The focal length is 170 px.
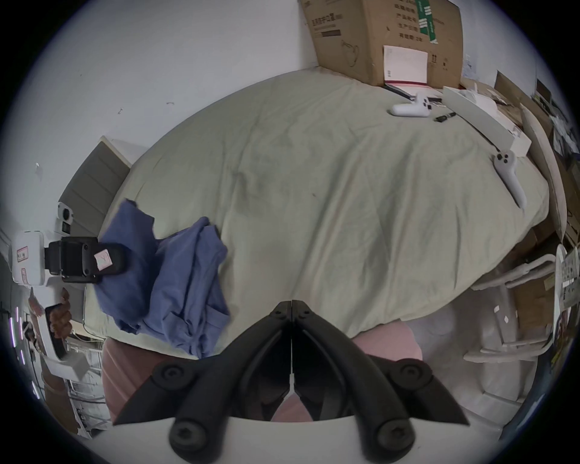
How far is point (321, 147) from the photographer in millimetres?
276

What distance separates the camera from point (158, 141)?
2.640ft

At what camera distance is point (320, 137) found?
291 mm

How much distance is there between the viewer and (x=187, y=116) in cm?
80.0

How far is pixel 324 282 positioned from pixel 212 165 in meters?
0.344

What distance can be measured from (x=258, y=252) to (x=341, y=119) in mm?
326

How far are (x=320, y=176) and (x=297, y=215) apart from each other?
7.5 cm

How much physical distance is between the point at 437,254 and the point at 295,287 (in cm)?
17.0

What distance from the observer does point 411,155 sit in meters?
0.219

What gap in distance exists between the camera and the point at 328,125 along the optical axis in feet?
1.006

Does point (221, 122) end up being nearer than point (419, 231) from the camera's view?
No

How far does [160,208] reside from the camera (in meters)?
0.348

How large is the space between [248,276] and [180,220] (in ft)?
0.671

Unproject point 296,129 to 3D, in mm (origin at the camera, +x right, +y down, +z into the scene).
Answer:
(13, -220, 326)

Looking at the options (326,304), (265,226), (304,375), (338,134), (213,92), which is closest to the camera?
(304,375)

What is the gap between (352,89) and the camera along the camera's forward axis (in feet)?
1.286

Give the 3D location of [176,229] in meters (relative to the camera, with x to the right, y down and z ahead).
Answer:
(-0.221, -0.005, 0.287)

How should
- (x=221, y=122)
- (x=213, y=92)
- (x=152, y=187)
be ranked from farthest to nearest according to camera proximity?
(x=213, y=92)
(x=221, y=122)
(x=152, y=187)

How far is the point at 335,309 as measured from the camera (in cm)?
16.0

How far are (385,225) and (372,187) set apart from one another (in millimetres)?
60

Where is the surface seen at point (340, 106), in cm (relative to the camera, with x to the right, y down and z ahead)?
(12.7, -31.2, 34.1)

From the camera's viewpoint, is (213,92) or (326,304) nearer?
(326,304)
